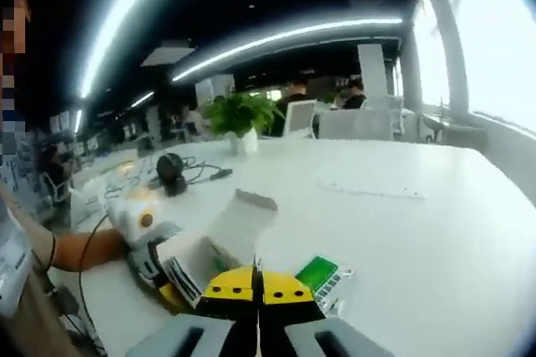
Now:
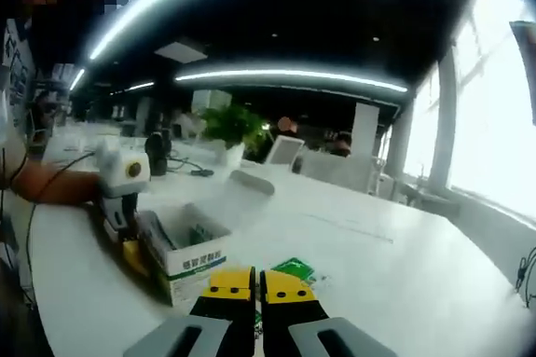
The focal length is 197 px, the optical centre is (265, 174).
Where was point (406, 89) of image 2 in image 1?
[401, 20]
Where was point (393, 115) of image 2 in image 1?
[397, 47]
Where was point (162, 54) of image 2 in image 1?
[149, 64]
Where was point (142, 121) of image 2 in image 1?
[156, 130]
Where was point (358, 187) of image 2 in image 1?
[380, 135]
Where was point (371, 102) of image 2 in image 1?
[371, 40]
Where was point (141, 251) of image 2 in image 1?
[175, 292]
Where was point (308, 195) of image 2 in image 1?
[331, 164]
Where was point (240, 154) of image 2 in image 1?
[254, 138]
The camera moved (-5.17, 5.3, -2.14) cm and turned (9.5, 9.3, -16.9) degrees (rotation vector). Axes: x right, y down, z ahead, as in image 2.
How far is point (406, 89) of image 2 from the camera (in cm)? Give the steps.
Match in image 1: (401, 20)
Lens distortion: too large to triangulate
Estimated depth: about 307.8 cm
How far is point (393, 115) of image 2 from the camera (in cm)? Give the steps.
Match in image 1: (397, 47)
Lens distortion: too large to triangulate
Estimated depth: about 397.5 cm
